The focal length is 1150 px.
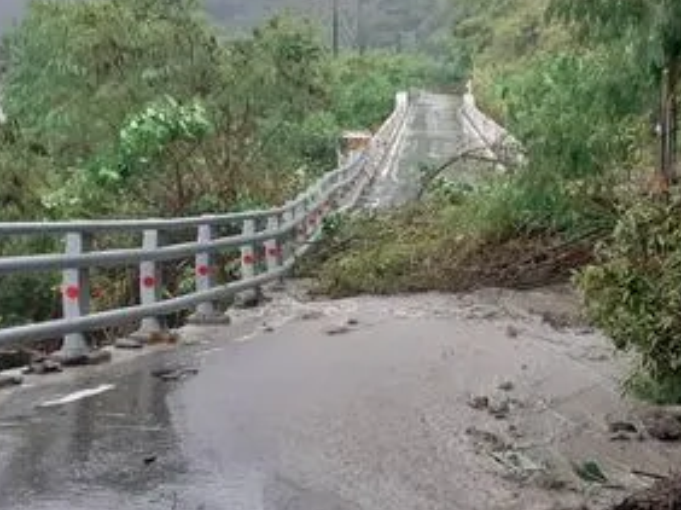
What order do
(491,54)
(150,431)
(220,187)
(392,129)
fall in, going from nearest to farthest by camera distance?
(150,431)
(220,187)
(392,129)
(491,54)

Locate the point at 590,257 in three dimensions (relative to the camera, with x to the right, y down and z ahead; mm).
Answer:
(2972, 26, 13438)

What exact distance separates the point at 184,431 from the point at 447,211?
33.8ft

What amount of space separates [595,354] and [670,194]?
6.27 feet

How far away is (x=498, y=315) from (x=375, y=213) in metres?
7.86

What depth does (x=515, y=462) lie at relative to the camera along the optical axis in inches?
229

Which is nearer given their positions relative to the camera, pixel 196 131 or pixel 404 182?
pixel 196 131

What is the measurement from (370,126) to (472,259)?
5050 centimetres

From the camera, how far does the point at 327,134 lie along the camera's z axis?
41111 mm

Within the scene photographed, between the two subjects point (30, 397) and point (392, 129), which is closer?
point (30, 397)

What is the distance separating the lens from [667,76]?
8179 mm

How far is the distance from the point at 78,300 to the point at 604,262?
4.05m

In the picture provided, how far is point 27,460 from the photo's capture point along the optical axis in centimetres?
581

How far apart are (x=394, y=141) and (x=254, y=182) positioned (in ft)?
75.3

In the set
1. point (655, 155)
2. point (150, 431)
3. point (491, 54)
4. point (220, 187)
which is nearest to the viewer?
point (150, 431)

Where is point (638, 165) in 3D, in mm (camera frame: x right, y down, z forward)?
(3294, -995, 12436)

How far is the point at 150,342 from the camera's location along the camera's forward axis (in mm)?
10562

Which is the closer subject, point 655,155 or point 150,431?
point 150,431

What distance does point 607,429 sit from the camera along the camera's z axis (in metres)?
6.52

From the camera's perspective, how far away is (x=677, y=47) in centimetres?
704

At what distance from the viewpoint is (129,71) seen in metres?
25.3

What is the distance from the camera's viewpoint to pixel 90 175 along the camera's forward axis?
19.0m

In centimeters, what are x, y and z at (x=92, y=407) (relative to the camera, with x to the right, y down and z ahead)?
(-151, 94, 731)
